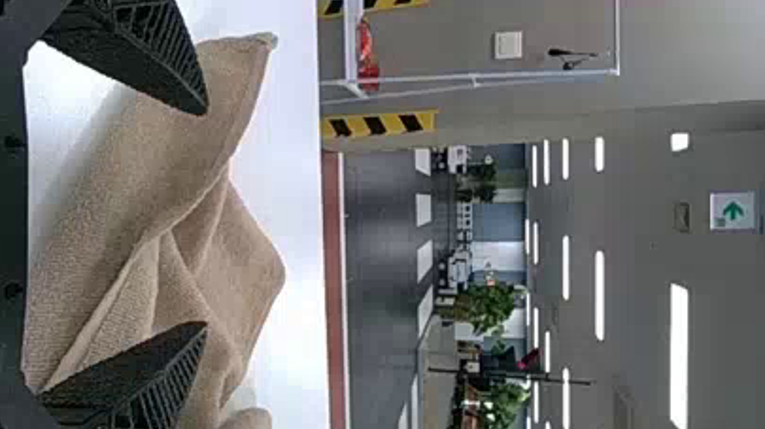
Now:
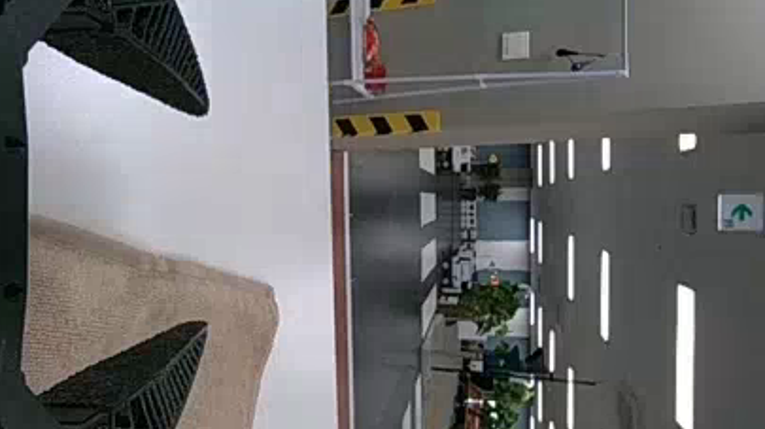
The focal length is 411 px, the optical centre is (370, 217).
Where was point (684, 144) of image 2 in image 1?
[677, 144]
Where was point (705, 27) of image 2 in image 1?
[696, 26]
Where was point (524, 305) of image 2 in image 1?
[520, 305]
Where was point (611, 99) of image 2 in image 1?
[603, 98]
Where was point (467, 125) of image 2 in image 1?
[461, 125]
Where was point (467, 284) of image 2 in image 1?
[463, 285]
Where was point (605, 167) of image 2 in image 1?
[599, 166]
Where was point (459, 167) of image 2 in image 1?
[455, 168]
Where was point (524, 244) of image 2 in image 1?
[519, 245]
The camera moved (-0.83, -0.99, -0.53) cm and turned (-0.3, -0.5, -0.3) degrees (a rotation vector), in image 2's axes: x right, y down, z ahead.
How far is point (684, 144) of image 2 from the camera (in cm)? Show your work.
In image 1: (677, 144)
Lens distortion: small
Without the rotation = (677, 144) rotated by (0.3, 0.5, 0.3) degrees = (683, 143)
Shift in x = 683 − 684 = -1 px, too small to triangulate
Depth by eye ≈ 345.8 cm
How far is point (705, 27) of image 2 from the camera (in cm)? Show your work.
In image 1: (696, 26)
Lens distortion: small
Without the rotation = (696, 26) rotated by (0.3, 0.5, 0.3) degrees = (704, 24)
Shift in y = 24 − 27 = -3 px, too small to triangulate
Depth by eye ≈ 169.3 cm
